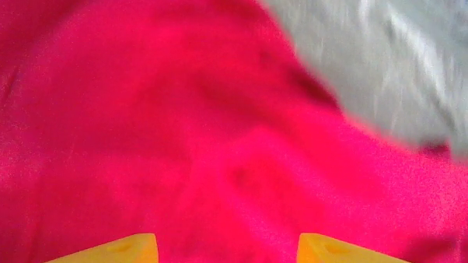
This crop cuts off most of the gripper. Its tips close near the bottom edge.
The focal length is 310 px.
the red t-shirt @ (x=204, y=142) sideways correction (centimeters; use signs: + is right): -1.4
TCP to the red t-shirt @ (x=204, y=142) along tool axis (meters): 0.092
